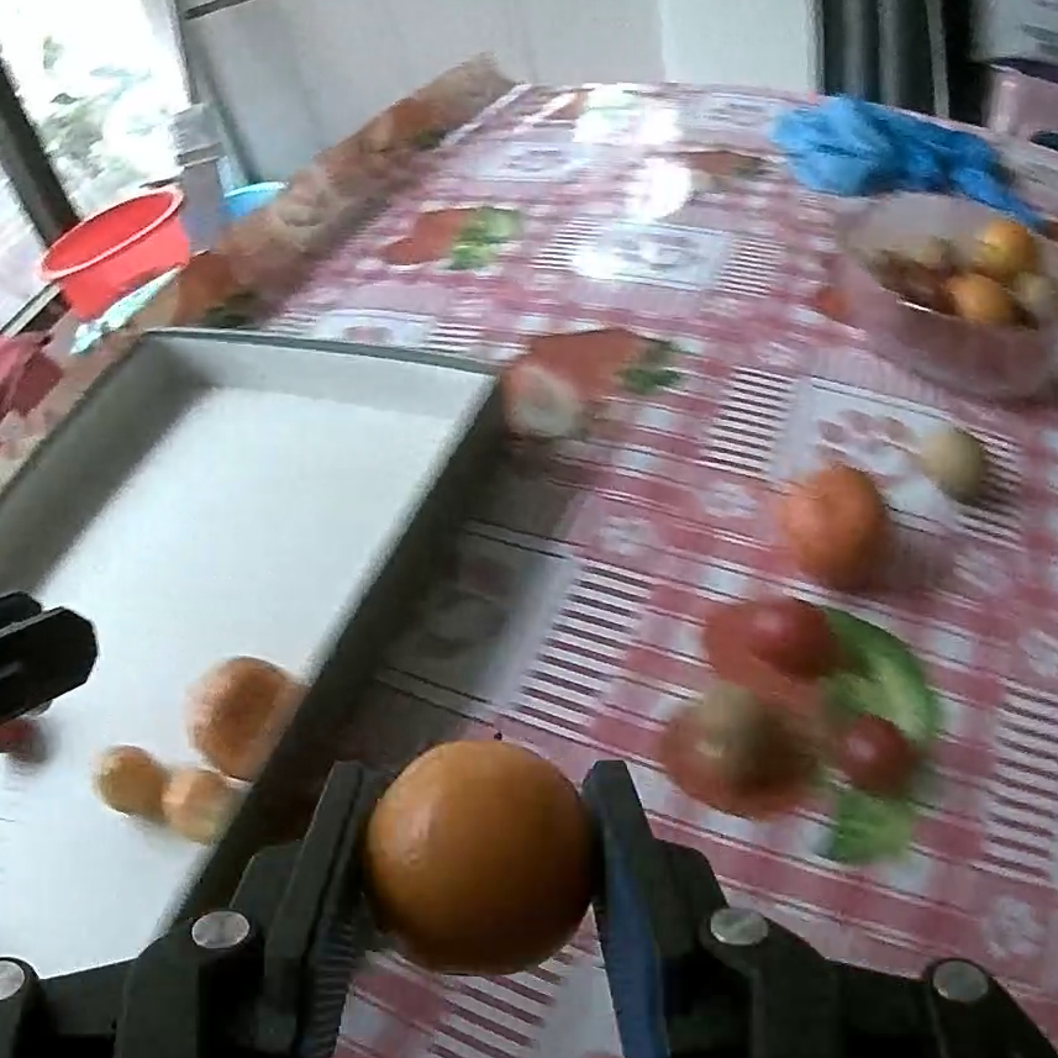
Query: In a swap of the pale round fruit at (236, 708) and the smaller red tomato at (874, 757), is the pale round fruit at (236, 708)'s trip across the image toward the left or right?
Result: right
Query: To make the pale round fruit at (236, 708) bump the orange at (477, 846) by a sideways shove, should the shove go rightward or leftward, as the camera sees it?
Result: rightward
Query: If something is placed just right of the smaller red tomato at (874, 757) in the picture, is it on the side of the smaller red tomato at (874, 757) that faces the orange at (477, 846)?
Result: no
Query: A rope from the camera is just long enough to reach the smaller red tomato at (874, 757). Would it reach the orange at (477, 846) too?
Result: yes
